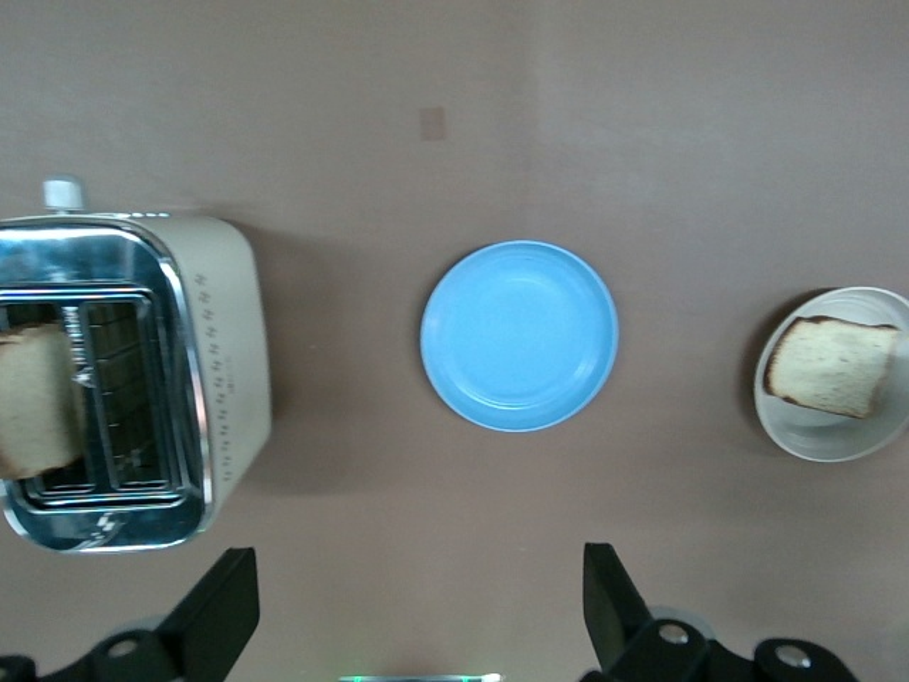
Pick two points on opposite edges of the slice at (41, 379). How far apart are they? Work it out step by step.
Physical span ≈ 10.1 cm
Opposite edges: (41, 326), (41, 472)
Span in pixels = 472 - 326 = 146 px
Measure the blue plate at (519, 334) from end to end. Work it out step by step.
Physical span ≈ 20.1 cm
Opposite edges: (421, 336), (617, 336)
Span in pixels = 617 - 421 = 196 px
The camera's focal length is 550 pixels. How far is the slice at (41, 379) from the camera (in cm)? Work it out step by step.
Depth = focal length × physical span / span in pixels = 550 × 10.1 / 146 = 38.0 cm
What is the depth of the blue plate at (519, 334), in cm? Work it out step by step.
Depth = focal length × physical span / span in pixels = 550 × 20.1 / 196 = 56.4 cm
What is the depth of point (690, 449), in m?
0.627
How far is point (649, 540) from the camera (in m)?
0.653
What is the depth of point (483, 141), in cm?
53.1
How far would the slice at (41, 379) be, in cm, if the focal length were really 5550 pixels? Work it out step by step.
Depth = focal length × physical span / span in pixels = 5550 × 10.1 / 146 = 383.9 cm
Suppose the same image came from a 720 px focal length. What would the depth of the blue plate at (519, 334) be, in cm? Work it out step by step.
Depth = focal length × physical span / span in pixels = 720 × 20.1 / 196 = 73.8 cm
